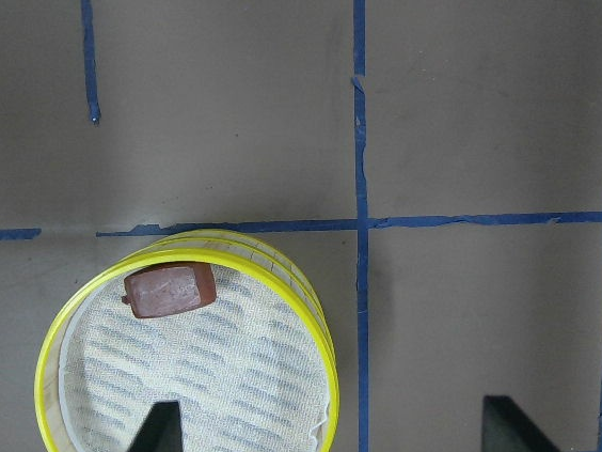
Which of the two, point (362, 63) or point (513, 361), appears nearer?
point (362, 63)

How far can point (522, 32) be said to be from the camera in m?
0.443

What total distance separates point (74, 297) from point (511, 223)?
0.376 metres

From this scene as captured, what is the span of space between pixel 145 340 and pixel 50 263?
0.488 ft

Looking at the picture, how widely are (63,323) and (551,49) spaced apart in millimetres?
461

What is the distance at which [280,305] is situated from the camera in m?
0.377

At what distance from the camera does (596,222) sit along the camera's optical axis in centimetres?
46.3

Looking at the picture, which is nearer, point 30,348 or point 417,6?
point 417,6

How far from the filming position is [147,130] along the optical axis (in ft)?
1.472

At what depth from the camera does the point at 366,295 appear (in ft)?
1.536

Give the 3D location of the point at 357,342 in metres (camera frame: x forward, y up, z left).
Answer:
(0.473, -0.111, -0.053)

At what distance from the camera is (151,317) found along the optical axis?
0.360 m

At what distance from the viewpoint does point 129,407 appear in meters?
0.390

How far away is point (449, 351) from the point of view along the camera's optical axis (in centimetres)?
47.6

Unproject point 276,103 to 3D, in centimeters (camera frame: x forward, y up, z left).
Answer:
(44.7, 11.0, 2.2)

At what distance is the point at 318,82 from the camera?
44.6cm

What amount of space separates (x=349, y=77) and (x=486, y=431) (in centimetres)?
35.8

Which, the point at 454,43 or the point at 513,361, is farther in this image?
the point at 513,361

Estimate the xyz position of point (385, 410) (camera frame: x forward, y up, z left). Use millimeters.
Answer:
(482, -179, -82)

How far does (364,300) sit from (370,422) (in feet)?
0.400

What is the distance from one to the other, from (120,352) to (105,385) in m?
0.030
